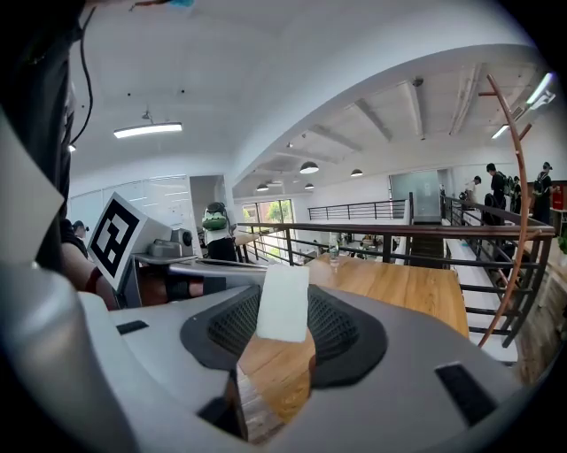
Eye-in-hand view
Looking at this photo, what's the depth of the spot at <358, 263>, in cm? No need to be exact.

About 87 centimetres from the camera.

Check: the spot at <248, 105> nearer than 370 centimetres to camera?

yes

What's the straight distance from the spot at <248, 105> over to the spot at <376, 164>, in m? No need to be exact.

Around 5.21 metres, point to point.

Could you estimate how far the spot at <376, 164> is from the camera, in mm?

Maybe 4639 millimetres.

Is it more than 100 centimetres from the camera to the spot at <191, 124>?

yes

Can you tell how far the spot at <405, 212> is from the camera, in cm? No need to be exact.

344 centimetres.

